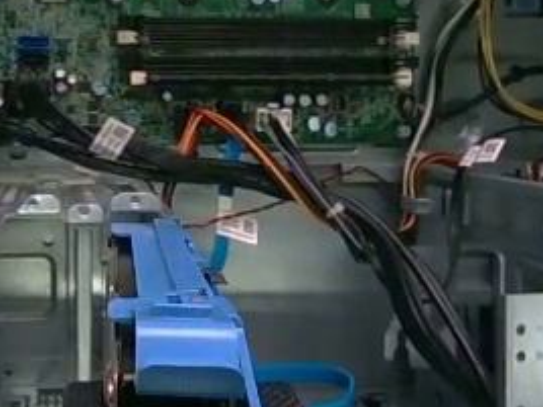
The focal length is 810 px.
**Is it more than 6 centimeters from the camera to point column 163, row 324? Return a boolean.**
True

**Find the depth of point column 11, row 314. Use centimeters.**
Roughly 42.4 centimeters

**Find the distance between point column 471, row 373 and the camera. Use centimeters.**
Roughly 36.2 centimeters

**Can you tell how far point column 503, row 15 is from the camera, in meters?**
Roughly 0.475 meters

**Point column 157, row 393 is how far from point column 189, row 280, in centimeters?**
Roughly 4.9 centimeters

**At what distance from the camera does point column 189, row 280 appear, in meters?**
Roughly 0.177 meters

